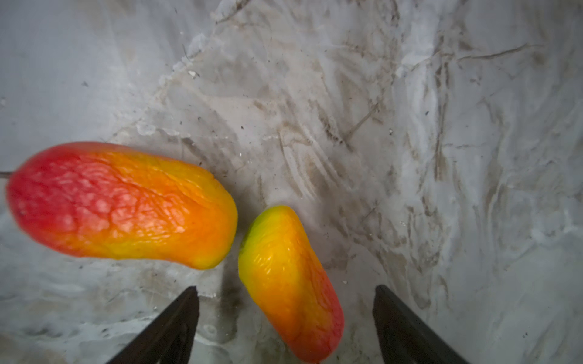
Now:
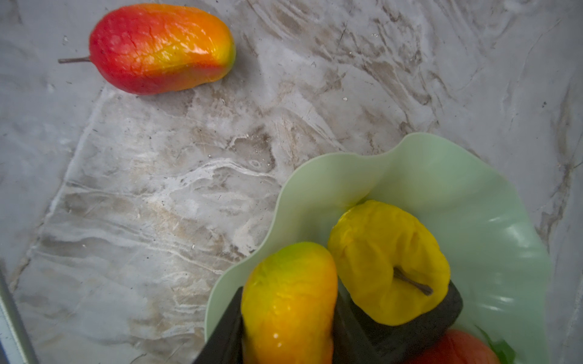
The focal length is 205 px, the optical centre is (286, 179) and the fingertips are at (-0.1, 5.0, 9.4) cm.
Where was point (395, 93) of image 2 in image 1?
[398, 290]
